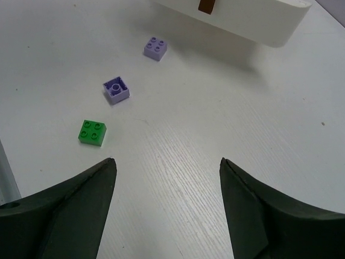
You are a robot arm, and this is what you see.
distance camera the green brick near x=94, y=132
About 35.7 cm.
Does the spot at pixel x=226, y=194 lie beyond 30 cm of the camera?
No.
The spot at pixel x=29, y=255 — depth?
About 6.4 cm.
Camera-wise, the spot at pixel x=213, y=76 or the spot at pixel x=102, y=143, which is closer?
The spot at pixel x=102, y=143.
Is it the spot at pixel x=54, y=81 or the spot at pixel x=196, y=189 that's closer to the camera?
The spot at pixel x=196, y=189.
how far apart the green brick near x=94, y=132 and the spot at pixel x=29, y=255
About 30.4 cm.
what depth is the spot at pixel x=292, y=67 at
About 46.0 cm.
what is distance between the spot at pixel x=54, y=81 and the spot at pixel x=292, y=67
About 44.4 cm.
